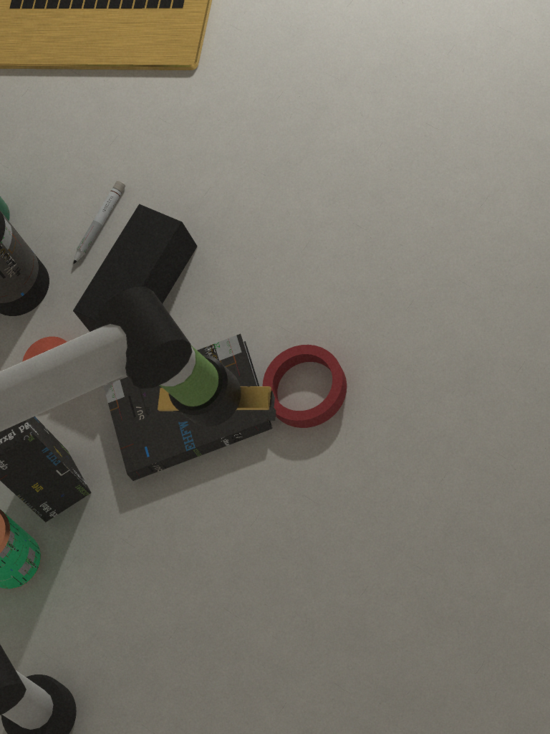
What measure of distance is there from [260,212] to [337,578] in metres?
0.516

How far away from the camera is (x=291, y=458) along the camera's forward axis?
229.7cm

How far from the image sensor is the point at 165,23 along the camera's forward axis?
102.35 inches

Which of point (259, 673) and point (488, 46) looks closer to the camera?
point (259, 673)

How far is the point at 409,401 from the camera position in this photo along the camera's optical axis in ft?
7.507

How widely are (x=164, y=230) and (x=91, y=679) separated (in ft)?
1.879

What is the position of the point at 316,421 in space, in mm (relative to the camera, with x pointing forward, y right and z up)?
(2297, 50, -67)

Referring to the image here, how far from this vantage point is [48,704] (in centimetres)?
219.3

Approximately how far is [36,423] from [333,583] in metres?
0.403

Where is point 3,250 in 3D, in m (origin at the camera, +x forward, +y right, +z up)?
(2.358, -0.340, 0.146)

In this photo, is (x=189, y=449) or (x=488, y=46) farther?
(x=488, y=46)

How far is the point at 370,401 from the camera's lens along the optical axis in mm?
2301

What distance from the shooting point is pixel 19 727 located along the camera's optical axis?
2207 millimetres

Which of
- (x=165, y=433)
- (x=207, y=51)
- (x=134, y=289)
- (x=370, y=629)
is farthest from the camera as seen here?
(x=207, y=51)

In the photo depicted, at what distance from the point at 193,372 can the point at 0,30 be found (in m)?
1.048

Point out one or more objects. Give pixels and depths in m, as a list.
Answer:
- box (139, 261): 2.384 m

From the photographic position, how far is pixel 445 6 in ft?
8.227

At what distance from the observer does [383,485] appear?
2252 mm
